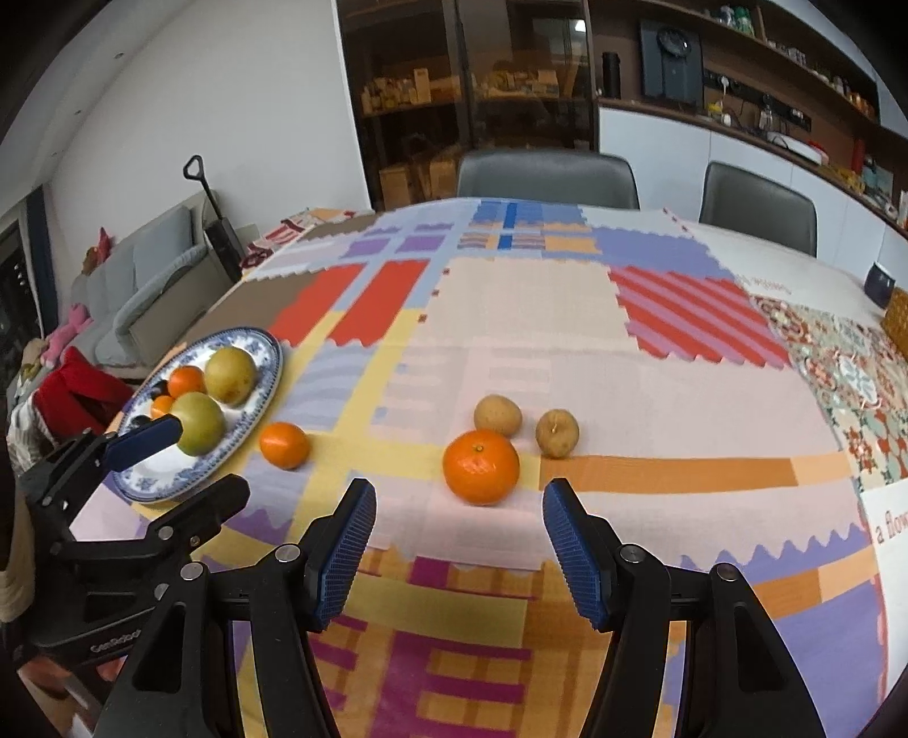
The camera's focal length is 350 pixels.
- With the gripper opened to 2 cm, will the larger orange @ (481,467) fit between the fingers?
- No.
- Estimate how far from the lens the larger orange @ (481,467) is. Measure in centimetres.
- 16.5 cm.
